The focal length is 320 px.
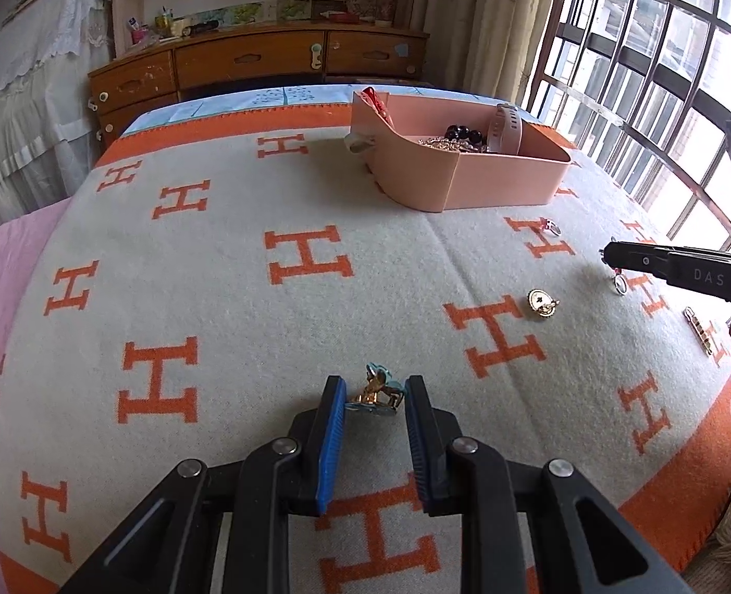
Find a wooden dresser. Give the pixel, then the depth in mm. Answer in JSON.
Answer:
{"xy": [260, 69], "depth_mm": 803}

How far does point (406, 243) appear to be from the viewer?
7.67 inches

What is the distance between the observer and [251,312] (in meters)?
0.155

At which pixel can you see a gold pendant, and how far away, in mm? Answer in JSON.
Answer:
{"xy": [541, 301], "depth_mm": 172}

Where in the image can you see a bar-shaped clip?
[700, 330]

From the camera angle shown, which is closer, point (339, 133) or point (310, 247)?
point (310, 247)

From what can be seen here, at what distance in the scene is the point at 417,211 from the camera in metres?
0.217

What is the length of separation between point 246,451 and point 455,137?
306 millimetres

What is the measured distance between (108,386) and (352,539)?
0.134 meters

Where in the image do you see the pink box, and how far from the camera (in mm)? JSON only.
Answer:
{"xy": [488, 183], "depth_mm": 210}

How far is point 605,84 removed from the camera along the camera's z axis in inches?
19.77

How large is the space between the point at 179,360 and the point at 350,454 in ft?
0.296

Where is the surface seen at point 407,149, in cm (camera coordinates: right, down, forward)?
(2.6, -9.3, 18.8)

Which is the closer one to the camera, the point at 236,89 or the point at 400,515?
the point at 400,515

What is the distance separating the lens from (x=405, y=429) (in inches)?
4.94

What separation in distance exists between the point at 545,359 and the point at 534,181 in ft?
0.490

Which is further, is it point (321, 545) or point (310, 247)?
point (310, 247)

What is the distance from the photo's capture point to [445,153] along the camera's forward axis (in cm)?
18.1

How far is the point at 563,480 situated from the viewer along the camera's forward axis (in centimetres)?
5.8

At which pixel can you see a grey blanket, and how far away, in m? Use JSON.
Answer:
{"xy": [227, 303], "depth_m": 0.157}

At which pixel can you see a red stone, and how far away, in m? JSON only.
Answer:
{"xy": [550, 225], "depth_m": 0.228}

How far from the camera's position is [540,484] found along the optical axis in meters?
0.062

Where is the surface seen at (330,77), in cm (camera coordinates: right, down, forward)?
(-12.2, -72.9, 88.7)
